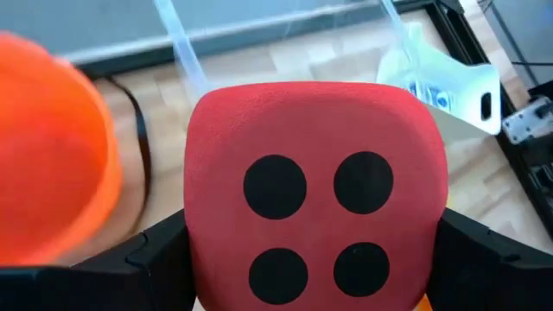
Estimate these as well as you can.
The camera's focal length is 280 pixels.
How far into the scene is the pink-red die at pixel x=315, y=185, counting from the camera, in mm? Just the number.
76
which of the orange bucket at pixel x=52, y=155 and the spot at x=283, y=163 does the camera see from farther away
orange bucket at pixel x=52, y=155
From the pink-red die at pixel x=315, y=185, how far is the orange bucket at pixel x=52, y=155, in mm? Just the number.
310
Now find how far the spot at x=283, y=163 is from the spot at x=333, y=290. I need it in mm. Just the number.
39
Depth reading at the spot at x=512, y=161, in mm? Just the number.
548
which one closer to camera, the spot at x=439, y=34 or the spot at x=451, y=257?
spot at x=451, y=257
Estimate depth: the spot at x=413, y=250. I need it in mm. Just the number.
79
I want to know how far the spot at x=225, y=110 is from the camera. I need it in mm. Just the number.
74
